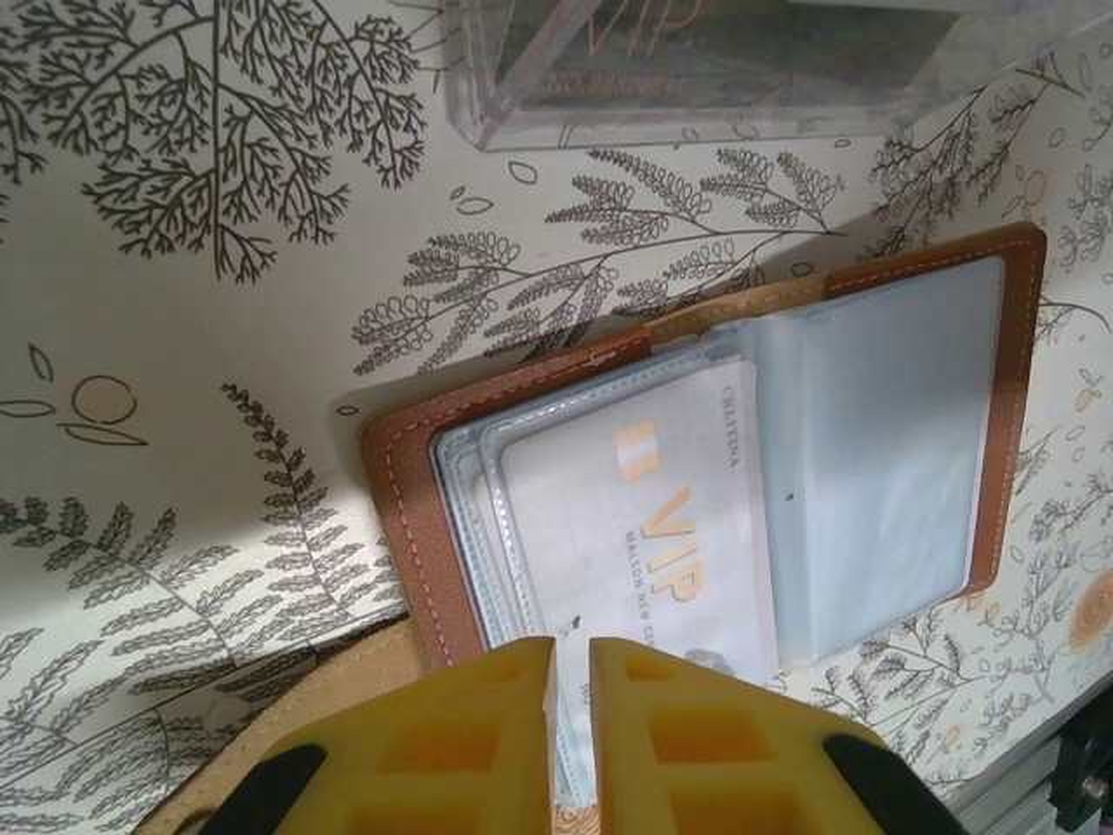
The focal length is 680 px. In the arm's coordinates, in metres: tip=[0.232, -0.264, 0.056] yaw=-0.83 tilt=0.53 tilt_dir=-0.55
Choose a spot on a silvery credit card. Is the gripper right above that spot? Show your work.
Silvery credit card: at (632, 508)
Going straight down, the gripper lands at: (479, 559)
Offset right in the image ≈ 0.031 m
Offset up in the image ≈ 0.004 m
Image right, in the arm's axes = (cos(yaw), sin(yaw)) = (cos(-0.83), sin(-0.83)) = (0.675, -0.738)
Image up, in the arm's axes = (-sin(yaw), cos(yaw)) = (0.738, 0.675)
Move = offset right × image right + offset up × image up = 0.031 × (0.675, -0.738) + 0.004 × (0.738, 0.675) = (0.024, -0.020) m
Goal = tip + move = (0.232, -0.264) + (0.024, -0.020) = (0.256, -0.284) m
Length of the move = √(0.024² + (-0.020)²) = 0.031 m
Lined up (within 0.02 m)? 0.031 ≥ 0.02, so no
